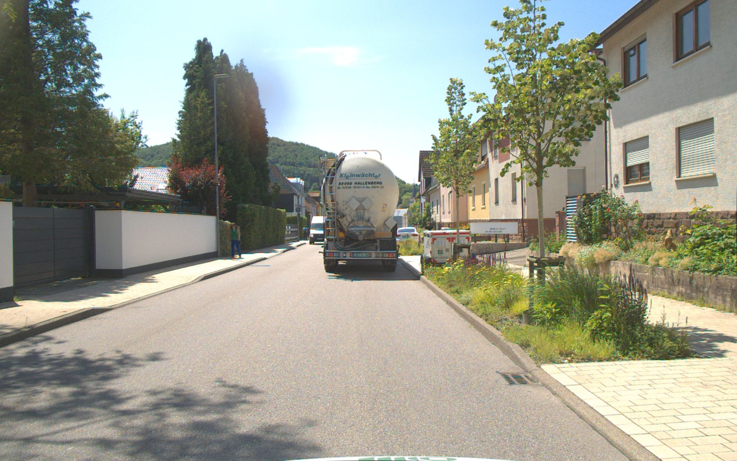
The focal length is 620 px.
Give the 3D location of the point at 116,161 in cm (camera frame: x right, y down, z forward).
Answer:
(-791, -190, 1898)

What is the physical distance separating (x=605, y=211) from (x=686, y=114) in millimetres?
3104

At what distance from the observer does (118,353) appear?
7.73m

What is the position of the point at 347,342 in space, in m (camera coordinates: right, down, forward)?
(-0.37, 1.52, 8.61)

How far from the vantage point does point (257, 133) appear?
4677 centimetres

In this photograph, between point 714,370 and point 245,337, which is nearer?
point 714,370

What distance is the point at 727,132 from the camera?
1445 centimetres

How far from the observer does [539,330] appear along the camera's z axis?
7905 millimetres

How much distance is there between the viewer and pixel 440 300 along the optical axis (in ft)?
43.5

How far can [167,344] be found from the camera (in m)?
8.29

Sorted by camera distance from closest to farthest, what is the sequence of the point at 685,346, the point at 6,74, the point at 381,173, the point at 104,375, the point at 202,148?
1. the point at 104,375
2. the point at 685,346
3. the point at 6,74
4. the point at 381,173
5. the point at 202,148

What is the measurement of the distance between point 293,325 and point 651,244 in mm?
9637

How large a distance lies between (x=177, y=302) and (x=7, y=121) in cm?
852

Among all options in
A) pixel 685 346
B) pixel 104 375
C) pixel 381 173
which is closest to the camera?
pixel 104 375

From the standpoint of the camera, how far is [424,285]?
54.3 feet

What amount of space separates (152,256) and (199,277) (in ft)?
8.10

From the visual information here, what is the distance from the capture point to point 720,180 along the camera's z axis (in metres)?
14.8

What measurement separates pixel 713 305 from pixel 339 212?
1133 cm

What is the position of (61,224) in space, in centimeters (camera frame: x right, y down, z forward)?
(-806, -5, 1593)

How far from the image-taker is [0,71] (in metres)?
16.0

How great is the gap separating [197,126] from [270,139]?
9.61m

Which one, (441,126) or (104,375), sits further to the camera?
(441,126)

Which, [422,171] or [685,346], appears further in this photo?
[422,171]
